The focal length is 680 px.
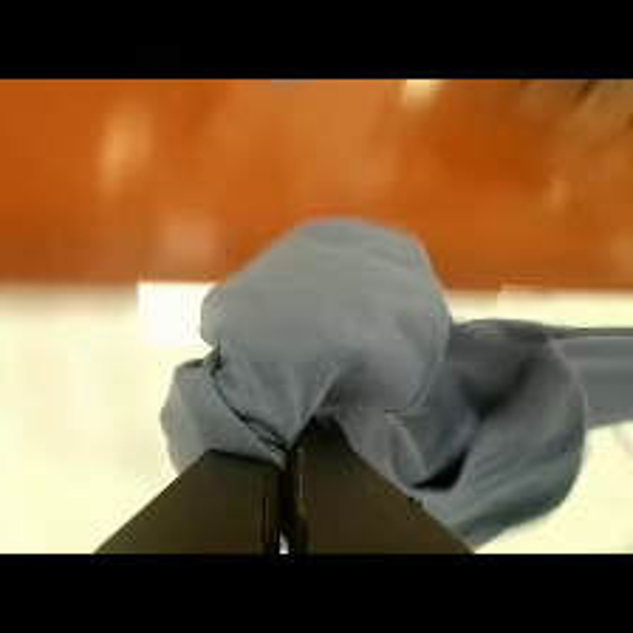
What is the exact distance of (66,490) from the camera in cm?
61.4

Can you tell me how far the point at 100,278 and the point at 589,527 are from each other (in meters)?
0.649

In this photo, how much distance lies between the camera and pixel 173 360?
0.730 m

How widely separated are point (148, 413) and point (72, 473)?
9.6cm

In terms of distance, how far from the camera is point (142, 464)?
0.656 metres

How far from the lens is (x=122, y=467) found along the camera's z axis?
646 millimetres

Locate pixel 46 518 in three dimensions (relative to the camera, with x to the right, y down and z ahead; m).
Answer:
(-0.218, 0.168, 0.594)

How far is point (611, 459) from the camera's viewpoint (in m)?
0.910

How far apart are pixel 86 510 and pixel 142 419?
0.106 meters

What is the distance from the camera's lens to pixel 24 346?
663 millimetres

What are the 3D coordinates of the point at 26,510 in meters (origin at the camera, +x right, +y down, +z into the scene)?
(-0.233, 0.159, 0.591)

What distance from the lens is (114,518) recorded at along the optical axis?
0.617m

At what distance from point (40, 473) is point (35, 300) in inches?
7.22

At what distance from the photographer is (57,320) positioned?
695 mm

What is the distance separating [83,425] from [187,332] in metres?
0.162

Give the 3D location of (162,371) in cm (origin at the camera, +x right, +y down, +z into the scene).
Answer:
(-14.0, 4.7, 71.7)

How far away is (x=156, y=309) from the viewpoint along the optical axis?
2.475 ft
